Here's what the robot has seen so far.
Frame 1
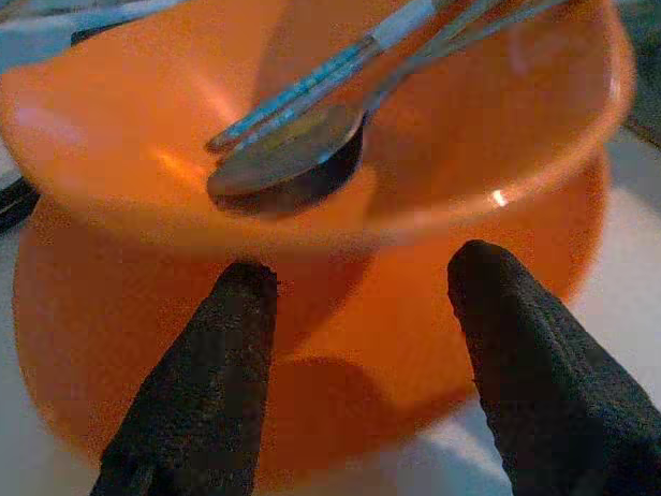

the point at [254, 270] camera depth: 9.3 centimeters
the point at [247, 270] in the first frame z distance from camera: 9.3 centimeters
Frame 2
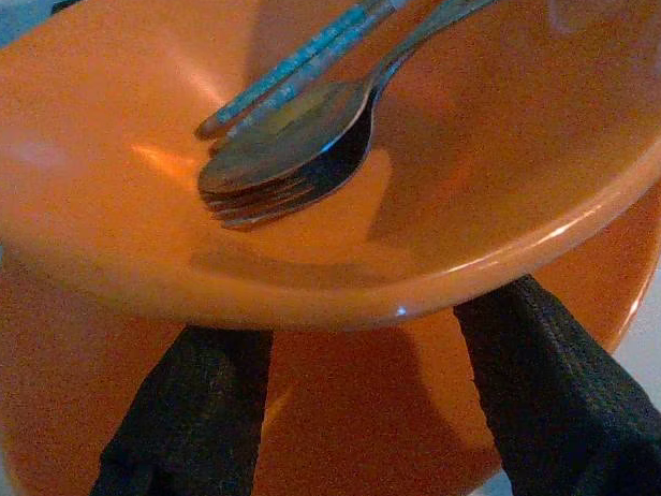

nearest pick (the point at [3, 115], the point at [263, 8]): the point at [3, 115]
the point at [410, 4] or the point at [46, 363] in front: the point at [46, 363]
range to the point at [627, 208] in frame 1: 16.6 centimeters
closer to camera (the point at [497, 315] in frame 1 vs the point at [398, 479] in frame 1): the point at [497, 315] in frame 1
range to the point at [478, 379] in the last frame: 8.5 centimeters
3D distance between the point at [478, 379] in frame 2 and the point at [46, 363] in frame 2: 11.2 centimeters
